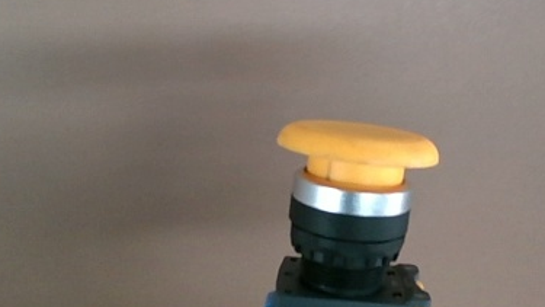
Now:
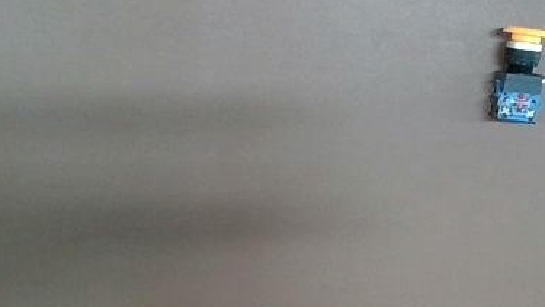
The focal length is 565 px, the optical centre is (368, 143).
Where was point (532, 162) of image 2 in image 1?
[502, 228]
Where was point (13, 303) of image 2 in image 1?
out of view
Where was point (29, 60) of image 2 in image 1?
out of view
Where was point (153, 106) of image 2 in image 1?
[11, 184]
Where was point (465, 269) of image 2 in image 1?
out of view
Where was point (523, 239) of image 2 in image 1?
out of view
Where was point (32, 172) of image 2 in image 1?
out of view
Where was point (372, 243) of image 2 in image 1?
out of view
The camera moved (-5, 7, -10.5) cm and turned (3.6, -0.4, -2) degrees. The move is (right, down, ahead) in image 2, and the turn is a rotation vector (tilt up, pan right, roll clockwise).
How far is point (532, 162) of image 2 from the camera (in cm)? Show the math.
In image 1: (502, 228)
Lens distortion: small
Corrected for the turn = (502, 228) rotated by (-3.6, 0.4, 2) degrees = (504, 270)
Shift in y = 270 − 162 = 108 px
Pixels from centre = 270 − 143 = 127 px
Depth = (focal length × move down − pixels from centre × move ahead) ÷ shift = (565 × 7 − 127 × (-10.5)) ÷ 108 = (3955 − (-1333.5)) ÷ 108 = 5288.5 ÷ 108 = 49.0 cm
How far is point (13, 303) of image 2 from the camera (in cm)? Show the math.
In image 1: out of view, so can't triangulate
Depth ≈ 47.7 cm
